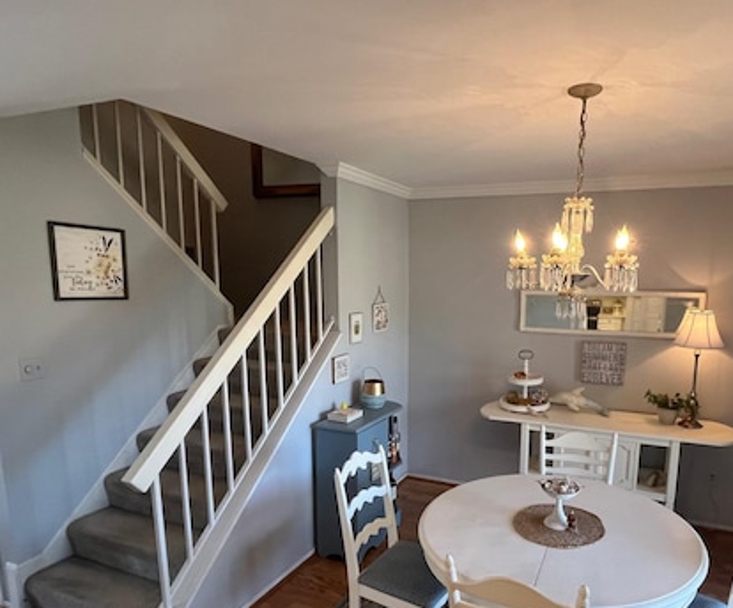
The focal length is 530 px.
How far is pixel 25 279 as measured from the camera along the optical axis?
2.71 meters

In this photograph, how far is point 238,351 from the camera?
8.41ft

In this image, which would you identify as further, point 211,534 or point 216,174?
point 216,174

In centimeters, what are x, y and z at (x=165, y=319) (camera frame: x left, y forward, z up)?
(132, 352, -12)

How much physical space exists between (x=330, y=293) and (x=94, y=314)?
1378 millimetres

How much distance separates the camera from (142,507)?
2971mm

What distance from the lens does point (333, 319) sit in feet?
11.3

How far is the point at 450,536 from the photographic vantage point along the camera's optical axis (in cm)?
198

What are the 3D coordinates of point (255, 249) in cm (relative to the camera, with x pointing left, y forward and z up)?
(96, 473, 45)

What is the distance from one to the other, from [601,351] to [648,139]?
5.32ft

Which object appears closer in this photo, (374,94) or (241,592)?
(374,94)

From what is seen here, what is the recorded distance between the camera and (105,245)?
124 inches

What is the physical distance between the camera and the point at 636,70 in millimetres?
1818

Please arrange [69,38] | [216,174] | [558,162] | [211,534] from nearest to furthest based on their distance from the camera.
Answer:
[69,38]
[211,534]
[558,162]
[216,174]

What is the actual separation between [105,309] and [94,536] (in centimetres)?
127

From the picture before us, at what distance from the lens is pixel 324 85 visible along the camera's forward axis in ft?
6.61

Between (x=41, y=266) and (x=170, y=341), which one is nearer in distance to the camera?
(x=41, y=266)

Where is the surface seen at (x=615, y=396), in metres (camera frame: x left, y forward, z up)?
(-1.82, 3.73, -0.68)

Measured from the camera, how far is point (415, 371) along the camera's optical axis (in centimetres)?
440

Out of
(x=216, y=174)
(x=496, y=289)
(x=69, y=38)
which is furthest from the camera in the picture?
(x=216, y=174)

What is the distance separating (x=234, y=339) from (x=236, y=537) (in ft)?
3.29

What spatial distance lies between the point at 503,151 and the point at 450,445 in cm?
238

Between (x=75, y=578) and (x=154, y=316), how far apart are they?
1.57 metres
